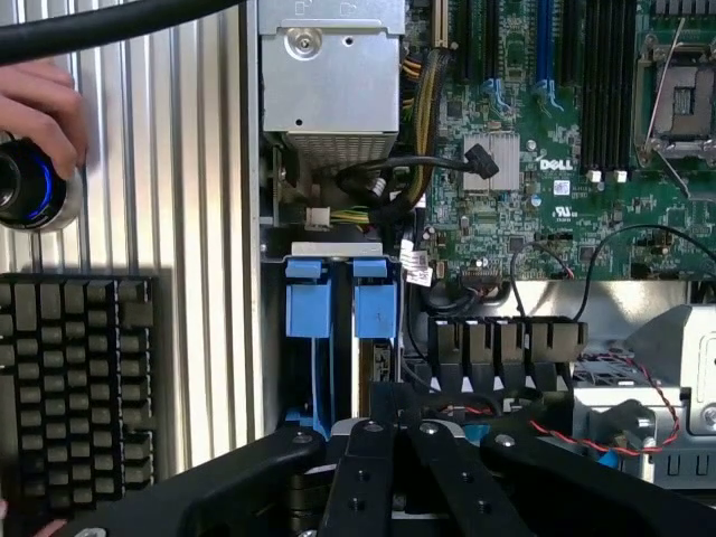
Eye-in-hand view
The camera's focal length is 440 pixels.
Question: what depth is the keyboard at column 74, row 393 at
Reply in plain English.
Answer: Estimated at 34.2 centimeters.

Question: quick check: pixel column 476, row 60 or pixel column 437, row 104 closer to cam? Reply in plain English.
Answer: Should be pixel column 437, row 104.

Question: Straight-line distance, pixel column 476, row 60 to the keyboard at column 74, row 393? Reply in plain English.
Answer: Roughly 40.7 centimeters in a straight line.

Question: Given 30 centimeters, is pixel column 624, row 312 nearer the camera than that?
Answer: No.

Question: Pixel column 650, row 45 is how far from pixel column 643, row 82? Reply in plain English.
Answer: They're about 2.8 centimeters apart.

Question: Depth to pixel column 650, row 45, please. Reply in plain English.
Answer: Pixel column 650, row 45 sits about 34.3 centimeters away.

